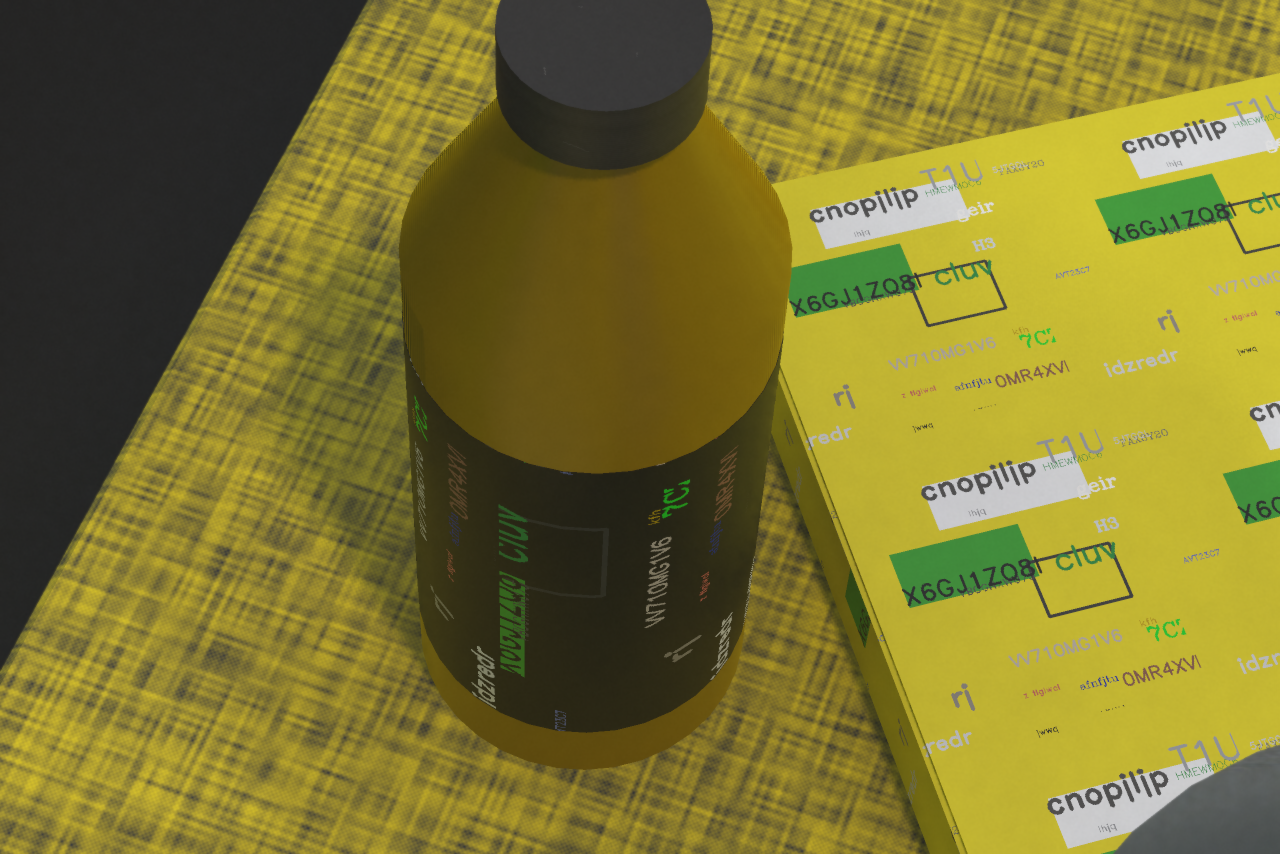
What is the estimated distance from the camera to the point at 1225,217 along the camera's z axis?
23.06 inches

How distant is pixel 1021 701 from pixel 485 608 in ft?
0.324

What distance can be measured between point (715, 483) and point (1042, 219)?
0.142m

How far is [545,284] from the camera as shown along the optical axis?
429 millimetres

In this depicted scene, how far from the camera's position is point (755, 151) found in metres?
0.616

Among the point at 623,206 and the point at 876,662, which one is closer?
the point at 623,206

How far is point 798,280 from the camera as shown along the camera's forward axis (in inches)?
22.60

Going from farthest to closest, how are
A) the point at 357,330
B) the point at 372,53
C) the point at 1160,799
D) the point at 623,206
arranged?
the point at 372,53
the point at 357,330
the point at 1160,799
the point at 623,206

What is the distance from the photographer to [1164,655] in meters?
0.533

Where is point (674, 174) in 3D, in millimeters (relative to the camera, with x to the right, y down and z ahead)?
(5, -36, 424)

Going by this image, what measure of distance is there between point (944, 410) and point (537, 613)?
4.15 inches

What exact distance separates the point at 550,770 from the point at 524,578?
0.218 ft

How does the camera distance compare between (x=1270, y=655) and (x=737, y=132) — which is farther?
(x=737, y=132)

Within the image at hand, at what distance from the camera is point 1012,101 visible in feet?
2.051

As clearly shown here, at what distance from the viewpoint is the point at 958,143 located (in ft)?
1.947

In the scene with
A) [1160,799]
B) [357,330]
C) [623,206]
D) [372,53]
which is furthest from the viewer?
[372,53]

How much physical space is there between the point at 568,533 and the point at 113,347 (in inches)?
42.54

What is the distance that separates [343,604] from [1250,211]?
7.60 inches

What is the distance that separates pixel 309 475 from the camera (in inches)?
22.45

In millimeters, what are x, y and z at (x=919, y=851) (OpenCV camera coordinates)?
(50, 76, 532)

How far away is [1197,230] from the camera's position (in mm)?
584

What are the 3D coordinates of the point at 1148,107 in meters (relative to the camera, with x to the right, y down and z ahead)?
(0.102, -0.064, 0.600)
